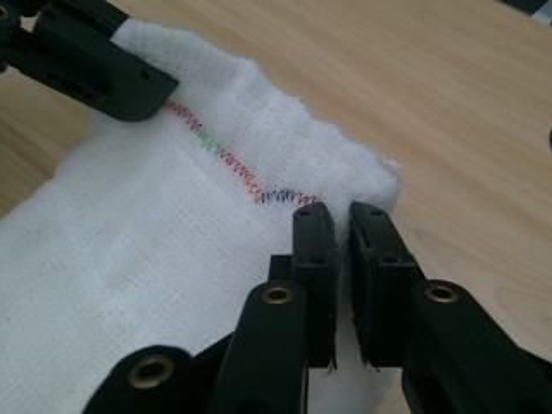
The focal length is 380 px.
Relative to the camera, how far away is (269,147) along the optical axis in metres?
0.107

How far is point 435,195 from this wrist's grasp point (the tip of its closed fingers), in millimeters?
78

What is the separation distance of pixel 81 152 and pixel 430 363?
0.126 m

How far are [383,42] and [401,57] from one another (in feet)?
0.053

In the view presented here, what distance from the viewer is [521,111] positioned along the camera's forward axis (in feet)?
0.623

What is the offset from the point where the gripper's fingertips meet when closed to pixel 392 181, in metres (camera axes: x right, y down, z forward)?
(0.010, -0.013, -0.022)

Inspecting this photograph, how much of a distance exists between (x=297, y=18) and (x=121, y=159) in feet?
0.525

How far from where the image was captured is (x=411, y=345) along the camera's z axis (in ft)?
0.226

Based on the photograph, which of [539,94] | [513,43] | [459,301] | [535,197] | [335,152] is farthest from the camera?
[513,43]

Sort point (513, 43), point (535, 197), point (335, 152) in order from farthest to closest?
point (513, 43) > point (535, 197) > point (335, 152)

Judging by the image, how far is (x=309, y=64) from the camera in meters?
0.210

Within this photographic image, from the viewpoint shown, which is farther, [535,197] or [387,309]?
[535,197]

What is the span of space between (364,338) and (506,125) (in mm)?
165

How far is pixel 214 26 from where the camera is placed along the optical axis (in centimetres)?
22.8

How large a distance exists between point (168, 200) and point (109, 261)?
24 mm

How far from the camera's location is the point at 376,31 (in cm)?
22.4

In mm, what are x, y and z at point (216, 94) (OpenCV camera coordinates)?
(-18, -35, 116)

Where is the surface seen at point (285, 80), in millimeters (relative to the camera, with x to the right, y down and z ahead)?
(5, -69, 204)

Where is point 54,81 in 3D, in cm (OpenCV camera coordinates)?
(-6.4, -3.6, 11.4)

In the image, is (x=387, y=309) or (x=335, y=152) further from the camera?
(x=335, y=152)

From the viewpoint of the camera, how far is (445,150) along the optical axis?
0.178 m

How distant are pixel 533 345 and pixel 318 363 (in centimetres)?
10.8

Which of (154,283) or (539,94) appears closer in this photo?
(154,283)

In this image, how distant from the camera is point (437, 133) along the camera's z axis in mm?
183

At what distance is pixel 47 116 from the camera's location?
19.5cm

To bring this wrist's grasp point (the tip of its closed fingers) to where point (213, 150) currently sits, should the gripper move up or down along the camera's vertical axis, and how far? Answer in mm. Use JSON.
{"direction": "up", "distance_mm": 23}

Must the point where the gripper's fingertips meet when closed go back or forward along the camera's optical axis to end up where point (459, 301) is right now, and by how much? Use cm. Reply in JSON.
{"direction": "back", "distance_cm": 4.9}
